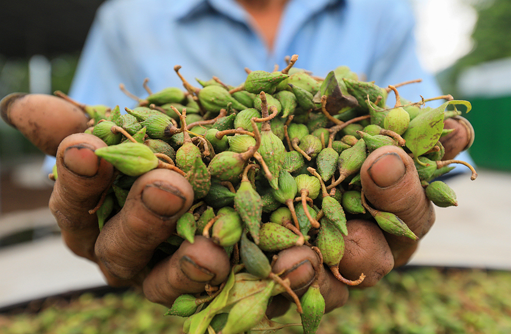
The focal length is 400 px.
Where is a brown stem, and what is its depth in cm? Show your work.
Location: (460, 162)
Opposite edges: (435, 161), (477, 172)
Size in the image = √((477 - 435)² + (172 - 161)²) = 43 px
Real size ≈ 1.7 cm
Distance from the camera = focal length · real size / size in the image = 400 · 1.7 / 43 = 15.8 cm
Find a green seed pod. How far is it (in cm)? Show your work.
Location: (249, 208)
Opposite edges: (243, 179), (257, 243)
Size in the image = √((257 - 243)² + (243 - 179)²) = 66 px
Real size ≈ 2.2 cm
Distance from the camera = focal length · real size / size in the image = 400 · 2.2 / 66 = 13.3 cm
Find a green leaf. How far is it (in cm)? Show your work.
Location: (428, 128)
Opposite edges: (408, 148), (455, 100)
Size in the image = √((455 - 408)² + (148 - 100)²) = 67 px
Real size ≈ 2.6 cm
Distance from the camera = focal length · real size / size in the image = 400 · 2.6 / 67 = 15.5 cm
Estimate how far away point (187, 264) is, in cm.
13.3
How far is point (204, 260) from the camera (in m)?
0.132
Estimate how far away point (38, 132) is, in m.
0.190
